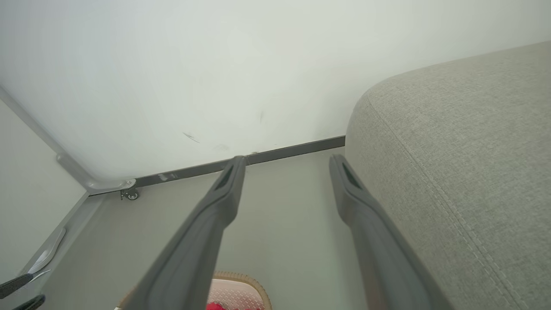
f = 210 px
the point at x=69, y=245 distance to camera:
71 centimetres
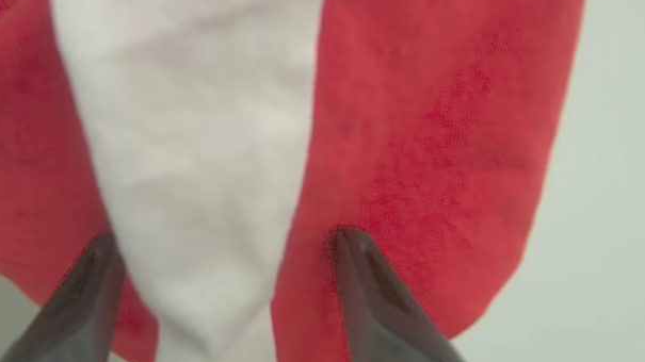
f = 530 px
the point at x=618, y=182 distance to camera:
61 centimetres
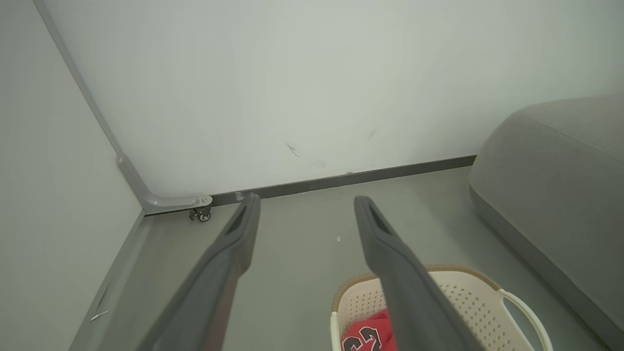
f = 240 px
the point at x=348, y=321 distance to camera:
44 centimetres
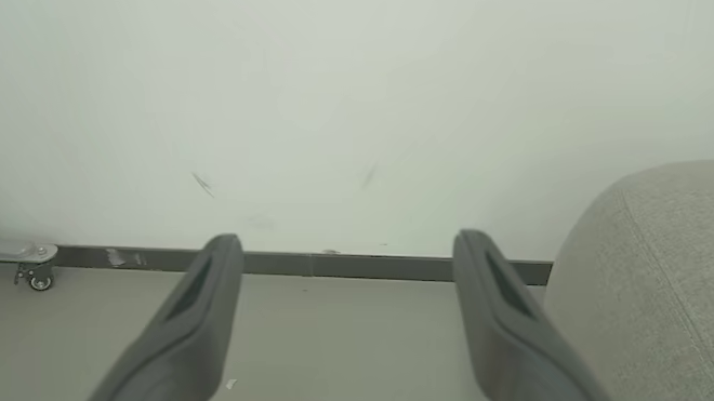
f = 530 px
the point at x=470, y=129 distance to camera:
72 centimetres
